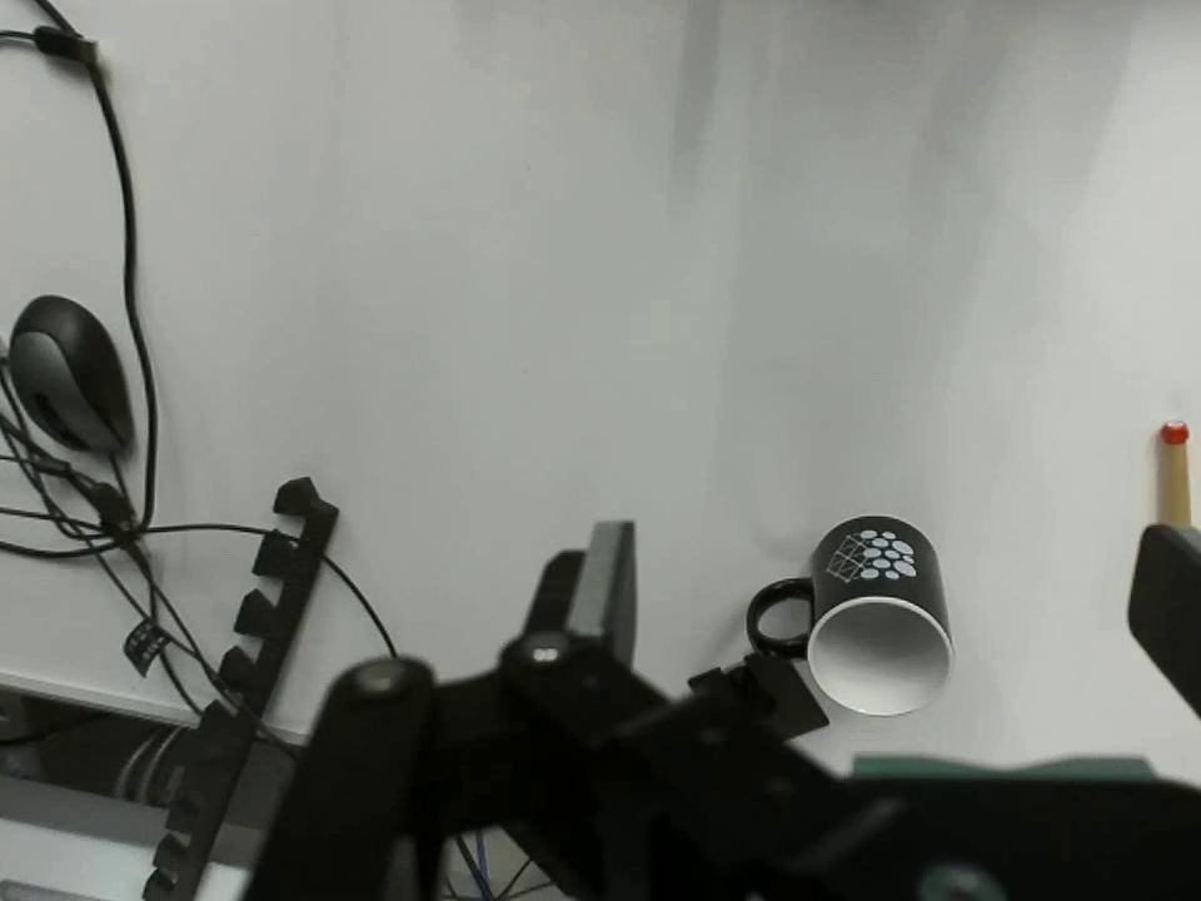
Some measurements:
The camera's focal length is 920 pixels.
<question>If the arms must not cross, with one working from the image's left and the other from its right, which object goes to the right arm, the mug or the mouse?</question>
<answer>The mug</answer>
<question>Were the photo reflected across its vertical midline, where would the mouse end up, right or left?</question>
<answer>Right</answer>
<question>Switching this landscape shot to portrait by rotating it 90 degrees to the right, is the black toothed strip below or above the mug?</question>
<answer>Above</answer>
